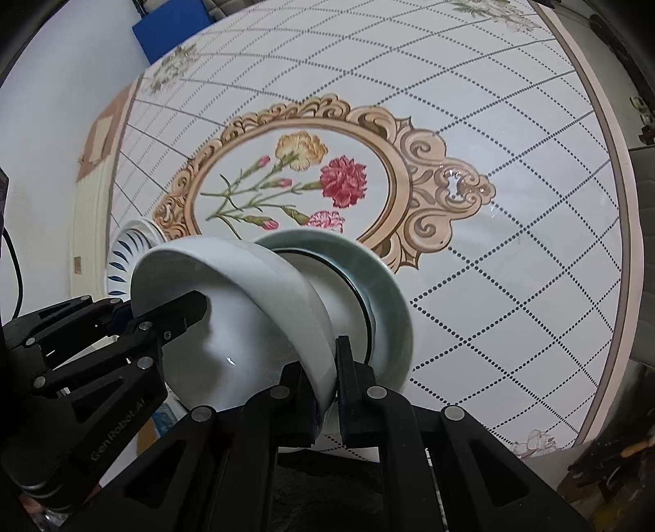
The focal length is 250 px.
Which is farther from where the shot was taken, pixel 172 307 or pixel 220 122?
pixel 220 122

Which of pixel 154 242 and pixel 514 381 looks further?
pixel 154 242

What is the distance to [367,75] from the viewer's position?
0.641ft

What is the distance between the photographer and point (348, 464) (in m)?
0.23

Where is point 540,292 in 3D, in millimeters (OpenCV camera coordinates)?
(194, 13, 166)

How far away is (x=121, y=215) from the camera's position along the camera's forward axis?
33.6 centimetres

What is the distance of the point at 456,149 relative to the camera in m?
0.18

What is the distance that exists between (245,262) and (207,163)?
0.26 metres

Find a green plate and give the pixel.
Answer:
(388, 310)

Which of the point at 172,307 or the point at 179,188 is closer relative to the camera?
the point at 172,307

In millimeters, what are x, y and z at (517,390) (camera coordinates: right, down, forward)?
(189, 111, 176)

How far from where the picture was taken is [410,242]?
0.663 ft

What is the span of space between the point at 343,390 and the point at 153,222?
0.36m

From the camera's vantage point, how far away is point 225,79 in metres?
0.25

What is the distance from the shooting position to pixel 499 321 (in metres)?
0.18

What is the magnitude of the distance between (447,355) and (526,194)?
0.16 meters

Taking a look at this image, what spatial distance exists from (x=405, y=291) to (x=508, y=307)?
0.10 m

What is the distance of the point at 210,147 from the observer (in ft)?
0.85
